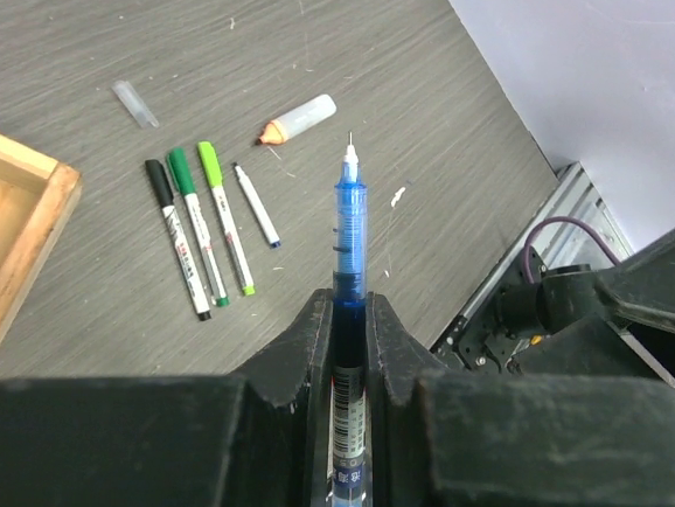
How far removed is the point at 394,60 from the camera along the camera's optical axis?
556 millimetres

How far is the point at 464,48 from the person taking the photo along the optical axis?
0.629m

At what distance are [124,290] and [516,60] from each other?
2.048ft

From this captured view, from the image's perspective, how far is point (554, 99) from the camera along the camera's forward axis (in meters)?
0.676

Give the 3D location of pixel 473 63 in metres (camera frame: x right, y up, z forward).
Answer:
(0.192, 0.267, 0.633)

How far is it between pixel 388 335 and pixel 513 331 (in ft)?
1.597

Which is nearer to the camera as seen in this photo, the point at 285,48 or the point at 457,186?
the point at 285,48

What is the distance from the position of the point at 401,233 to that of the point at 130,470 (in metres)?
0.490

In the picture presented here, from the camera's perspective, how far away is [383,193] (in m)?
0.510

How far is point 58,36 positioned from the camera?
373 mm

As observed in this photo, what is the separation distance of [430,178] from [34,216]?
15.85 inches

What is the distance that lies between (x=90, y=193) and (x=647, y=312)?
0.374 metres

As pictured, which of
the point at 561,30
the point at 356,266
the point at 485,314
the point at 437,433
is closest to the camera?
the point at 437,433

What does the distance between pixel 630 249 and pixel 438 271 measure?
0.415 m

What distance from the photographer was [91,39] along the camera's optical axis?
1.264 feet

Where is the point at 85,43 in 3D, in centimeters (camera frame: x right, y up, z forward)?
(-20.9, 17.5, 38.2)

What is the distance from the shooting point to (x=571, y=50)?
618 mm

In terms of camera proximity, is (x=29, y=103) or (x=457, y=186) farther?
(x=457, y=186)

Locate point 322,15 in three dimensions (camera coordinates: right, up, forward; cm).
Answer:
(-1.6, 26.9, 51.3)

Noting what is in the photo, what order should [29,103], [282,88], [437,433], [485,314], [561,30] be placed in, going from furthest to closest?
[561,30] > [485,314] > [282,88] > [29,103] > [437,433]

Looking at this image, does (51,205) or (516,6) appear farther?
(516,6)

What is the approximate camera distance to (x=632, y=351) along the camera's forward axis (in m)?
0.219

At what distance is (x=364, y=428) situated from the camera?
0.460 ft
